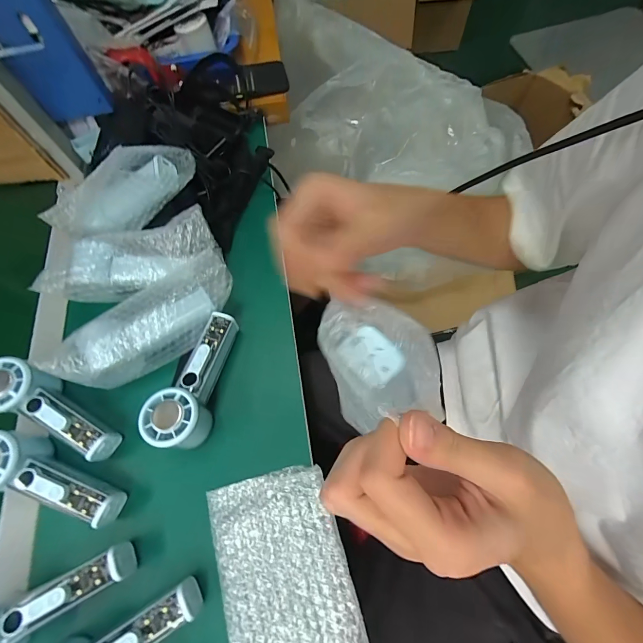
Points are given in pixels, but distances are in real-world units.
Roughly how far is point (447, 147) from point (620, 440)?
575 mm

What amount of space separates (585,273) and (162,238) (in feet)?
1.367

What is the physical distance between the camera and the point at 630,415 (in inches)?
9.03

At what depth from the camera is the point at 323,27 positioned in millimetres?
595

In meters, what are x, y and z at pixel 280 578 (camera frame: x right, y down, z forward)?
(-0.039, 0.248, 0.314)

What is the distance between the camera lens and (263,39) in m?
0.594

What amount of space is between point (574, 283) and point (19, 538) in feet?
2.000

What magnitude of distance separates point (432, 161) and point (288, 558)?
64.9cm

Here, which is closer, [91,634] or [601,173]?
[601,173]

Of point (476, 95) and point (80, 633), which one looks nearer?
point (80, 633)

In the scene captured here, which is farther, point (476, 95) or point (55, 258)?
point (476, 95)

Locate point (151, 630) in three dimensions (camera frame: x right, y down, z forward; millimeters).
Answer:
(-147, 266, 279)

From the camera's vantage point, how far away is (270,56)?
588 mm

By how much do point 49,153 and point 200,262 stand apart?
0.325 metres

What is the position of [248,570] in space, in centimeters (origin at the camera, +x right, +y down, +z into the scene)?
(-7.2, 24.3, 31.7)

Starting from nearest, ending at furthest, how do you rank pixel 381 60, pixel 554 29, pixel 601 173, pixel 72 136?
pixel 601 173 < pixel 72 136 < pixel 381 60 < pixel 554 29

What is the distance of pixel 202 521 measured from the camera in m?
0.374

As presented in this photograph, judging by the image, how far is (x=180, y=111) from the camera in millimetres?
501

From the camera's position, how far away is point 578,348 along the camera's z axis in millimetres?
245

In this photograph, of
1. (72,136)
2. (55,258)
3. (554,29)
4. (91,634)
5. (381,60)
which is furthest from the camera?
(554,29)

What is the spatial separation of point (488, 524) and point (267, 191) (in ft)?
1.561

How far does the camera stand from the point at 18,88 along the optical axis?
42.0cm

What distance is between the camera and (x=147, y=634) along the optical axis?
27.7 centimetres
